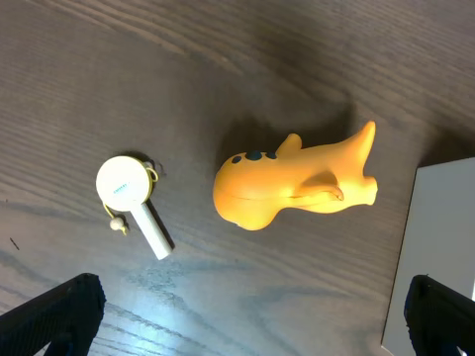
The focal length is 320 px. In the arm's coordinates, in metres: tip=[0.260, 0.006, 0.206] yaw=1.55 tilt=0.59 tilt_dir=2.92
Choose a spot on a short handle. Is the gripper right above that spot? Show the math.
Short handle: pixel (142, 214)
Where the gripper would land: (219, 239)
Error right in the image ~ -0.069 m
Error up in the image ~ 0.023 m
Image right, in the arm's axes = (cos(yaw), sin(yaw)) = (cos(1.55), sin(1.55)) = (0.021, 1.000)
Image up, in the arm's axes = (-sin(yaw), cos(yaw)) = (-1.000, 0.021)
Move = error right * image right + error up * image up = -0.069 * (0.021, 1.000) + 0.023 * (-1.000, 0.021) = (-0.024, -0.069) m
Target = tip + move = (0.260, 0.006) + (-0.024, -0.069) = (0.236, -0.063) m
Distance to move = sqrt((-0.024)**2 + (-0.069)**2) = 0.073 m
Lined up (within 0.02 m)? 0.073 >= 0.02, so no
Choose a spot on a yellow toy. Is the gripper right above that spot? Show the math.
Yellow toy: pixel (310, 178)
Where the gripper would land: (219, 239)
Error right in the image ~ 0.069 m
Error up in the image ~ 0.052 m
Image right, in the arm's axes = (cos(yaw), sin(yaw)) = (cos(1.55), sin(1.55)) = (0.021, 1.000)
Image up, in the arm's axes = (-sin(yaw), cos(yaw)) = (-1.000, 0.021)
Move = error right * image right + error up * image up = 0.069 * (0.021, 1.000) + 0.052 * (-1.000, 0.021) = (-0.051, 0.070) m
Target = tip + move = (0.260, 0.006) + (-0.051, 0.070) = (0.209, 0.076) m
Distance to move = sqrt((-0.051)**2 + 0.070**2) = 0.087 m
Lined up (within 0.02 m)? 0.087 >= 0.02, so no
